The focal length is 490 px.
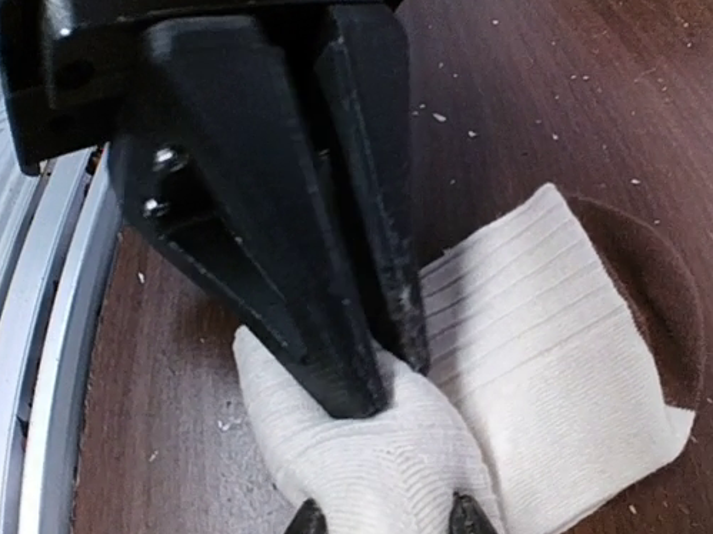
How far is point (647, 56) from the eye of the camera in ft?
0.62

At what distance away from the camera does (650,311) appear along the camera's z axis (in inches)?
4.78

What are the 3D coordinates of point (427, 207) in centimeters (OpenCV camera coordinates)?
(2.3, -1.9, 15.6)

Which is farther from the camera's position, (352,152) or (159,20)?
(352,152)

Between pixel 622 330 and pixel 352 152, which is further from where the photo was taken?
pixel 622 330

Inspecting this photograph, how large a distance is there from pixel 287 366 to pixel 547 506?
0.07 meters

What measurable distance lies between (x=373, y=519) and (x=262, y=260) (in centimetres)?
4.7

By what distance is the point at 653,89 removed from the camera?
0.17m

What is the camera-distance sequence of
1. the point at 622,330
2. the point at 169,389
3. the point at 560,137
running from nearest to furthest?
1. the point at 622,330
2. the point at 169,389
3. the point at 560,137

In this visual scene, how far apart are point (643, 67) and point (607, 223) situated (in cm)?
10.3

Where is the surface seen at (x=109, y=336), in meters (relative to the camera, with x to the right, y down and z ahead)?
(-0.083, 0.023, 0.148)

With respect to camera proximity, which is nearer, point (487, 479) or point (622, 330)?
point (487, 479)

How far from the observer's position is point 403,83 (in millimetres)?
95

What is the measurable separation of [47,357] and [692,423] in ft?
0.65

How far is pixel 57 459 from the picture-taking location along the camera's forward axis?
5.04 inches

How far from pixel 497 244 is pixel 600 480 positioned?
0.07 m

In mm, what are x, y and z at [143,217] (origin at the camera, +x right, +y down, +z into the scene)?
(-50, -11, 106)

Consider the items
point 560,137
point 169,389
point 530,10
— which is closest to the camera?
point 169,389

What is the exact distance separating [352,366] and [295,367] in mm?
14

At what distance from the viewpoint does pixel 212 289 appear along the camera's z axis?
0.349ft

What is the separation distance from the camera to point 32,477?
123 mm

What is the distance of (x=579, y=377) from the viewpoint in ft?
0.35

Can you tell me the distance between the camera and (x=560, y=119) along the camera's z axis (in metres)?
0.17
